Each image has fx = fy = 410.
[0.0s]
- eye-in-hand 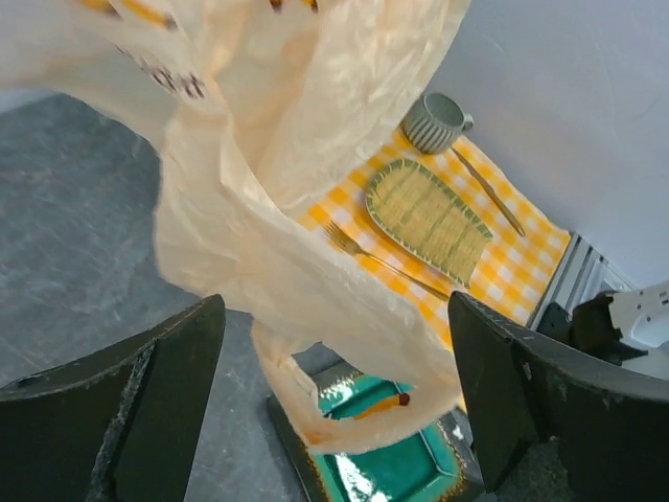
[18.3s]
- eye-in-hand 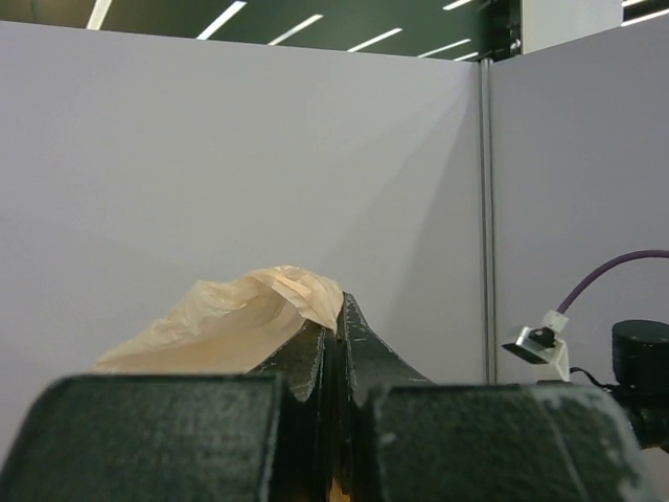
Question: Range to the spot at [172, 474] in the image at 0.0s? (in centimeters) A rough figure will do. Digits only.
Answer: 10

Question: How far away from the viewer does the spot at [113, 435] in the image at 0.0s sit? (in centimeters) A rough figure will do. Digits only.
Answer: 8

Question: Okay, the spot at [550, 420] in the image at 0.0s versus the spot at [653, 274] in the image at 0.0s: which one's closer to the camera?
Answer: spot at [550, 420] in the image at 0.0s

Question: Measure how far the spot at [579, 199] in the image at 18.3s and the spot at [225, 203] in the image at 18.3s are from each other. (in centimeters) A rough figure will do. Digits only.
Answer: 71

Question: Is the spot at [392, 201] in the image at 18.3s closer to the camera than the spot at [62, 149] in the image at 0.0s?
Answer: Nope

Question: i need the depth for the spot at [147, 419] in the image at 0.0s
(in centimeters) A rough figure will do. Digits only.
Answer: 9

